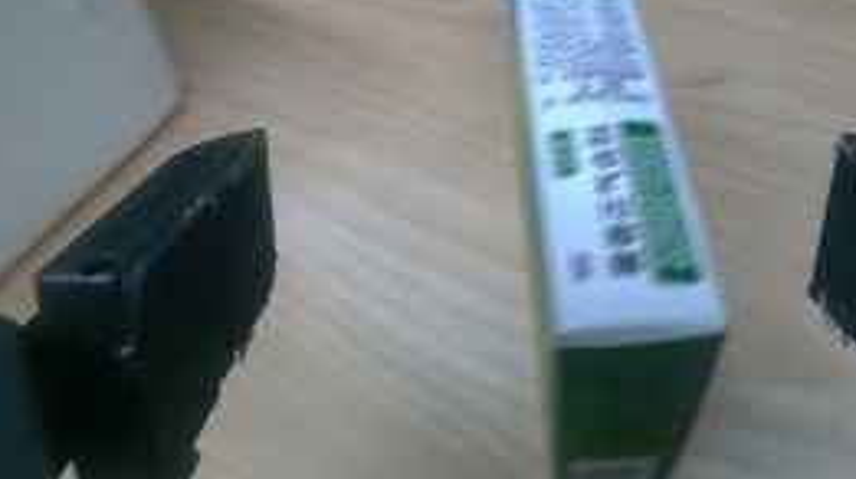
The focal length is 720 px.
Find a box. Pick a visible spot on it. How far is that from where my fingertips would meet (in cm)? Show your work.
Where the fingertips would meet: at (530, 181), depth ≈ 11.2 cm
Box: at (631, 303), depth ≈ 11.6 cm
Ahead = object depth − fingertip depth = 11.6 − 11.2 = 0.4 cm
Right of the fingertips ≈ 1.7 cm
Down from the fingertips ≈ 2.0 cm
Straight-line distance = √(ahead² + right² + down²) = √(0.4² + 1.7² + 2.0²) = 2.7 cm
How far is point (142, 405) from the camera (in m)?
0.066
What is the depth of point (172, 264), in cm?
6.9
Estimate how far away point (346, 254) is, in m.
0.236
